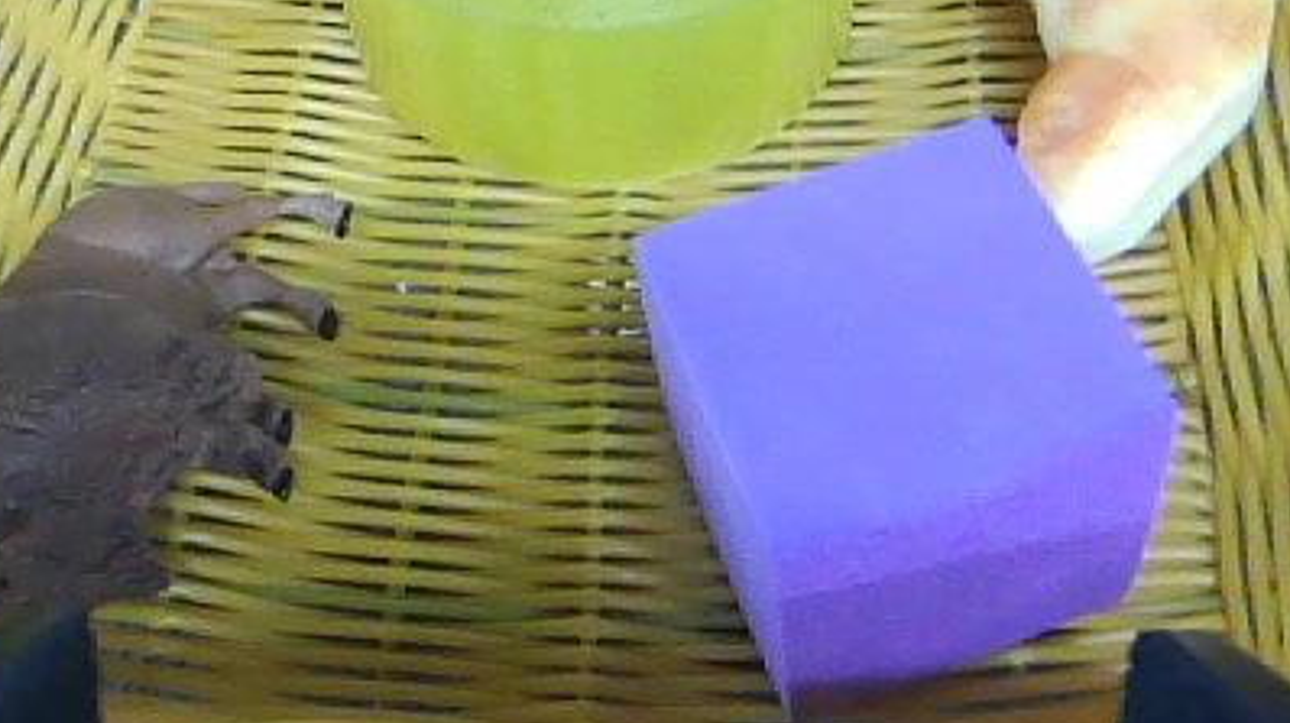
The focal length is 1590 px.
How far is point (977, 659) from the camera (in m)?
0.252
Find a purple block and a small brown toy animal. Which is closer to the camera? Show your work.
Purple block: at (925, 419), depth ≈ 21.6 cm
Small brown toy animal: at (89, 380), depth ≈ 25.6 cm
Depths: 21.6 < 25.6
Answer: purple block
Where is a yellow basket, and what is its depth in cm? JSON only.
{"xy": [478, 646], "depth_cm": 26.3}
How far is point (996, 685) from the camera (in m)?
0.255
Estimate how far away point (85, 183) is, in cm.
31.6
